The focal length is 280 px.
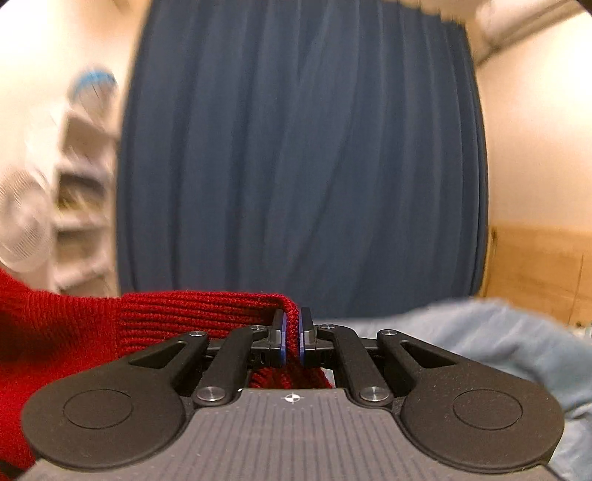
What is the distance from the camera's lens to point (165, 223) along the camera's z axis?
127.5 centimetres

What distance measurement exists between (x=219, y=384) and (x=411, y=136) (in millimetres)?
1581

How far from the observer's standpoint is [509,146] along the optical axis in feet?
3.641

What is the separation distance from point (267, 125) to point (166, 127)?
0.527 metres

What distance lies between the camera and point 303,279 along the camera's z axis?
1.352 meters

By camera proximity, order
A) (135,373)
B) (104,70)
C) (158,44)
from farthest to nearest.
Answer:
1. (158,44)
2. (104,70)
3. (135,373)

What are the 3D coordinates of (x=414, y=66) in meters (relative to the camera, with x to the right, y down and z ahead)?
(0.737, -1.133, 1.317)

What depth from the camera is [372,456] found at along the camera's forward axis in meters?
0.039

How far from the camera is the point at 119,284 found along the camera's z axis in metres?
1.299

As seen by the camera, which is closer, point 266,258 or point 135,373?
point 135,373

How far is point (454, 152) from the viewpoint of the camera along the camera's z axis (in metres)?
1.375

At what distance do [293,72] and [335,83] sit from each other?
0.228 meters

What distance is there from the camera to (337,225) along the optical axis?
52.50 inches

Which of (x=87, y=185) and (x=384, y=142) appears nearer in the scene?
(x=87, y=185)

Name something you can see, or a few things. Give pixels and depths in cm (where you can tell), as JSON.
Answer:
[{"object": "dark blue curtain", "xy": [296, 148], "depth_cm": 130.2}, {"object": "red knit garment", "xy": [192, 314]}, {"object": "wooden panel", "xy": [537, 270]}]

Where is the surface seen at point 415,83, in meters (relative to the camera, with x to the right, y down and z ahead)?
(0.721, -1.000, 1.324)

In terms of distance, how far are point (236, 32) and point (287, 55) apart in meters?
0.342

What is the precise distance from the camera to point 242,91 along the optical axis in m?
1.254
